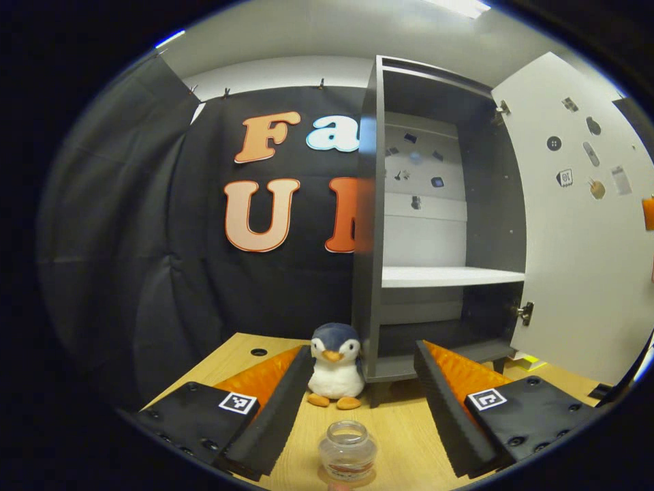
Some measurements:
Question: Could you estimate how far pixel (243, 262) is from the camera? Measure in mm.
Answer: 805 millimetres

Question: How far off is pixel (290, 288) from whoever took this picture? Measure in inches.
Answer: 30.8 inches

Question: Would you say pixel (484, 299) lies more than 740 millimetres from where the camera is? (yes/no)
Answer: no

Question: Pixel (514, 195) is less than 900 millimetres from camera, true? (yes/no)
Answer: yes

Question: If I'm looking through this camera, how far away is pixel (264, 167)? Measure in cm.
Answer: 81.2 centimetres

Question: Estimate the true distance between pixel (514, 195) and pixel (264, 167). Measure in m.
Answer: 0.865 metres

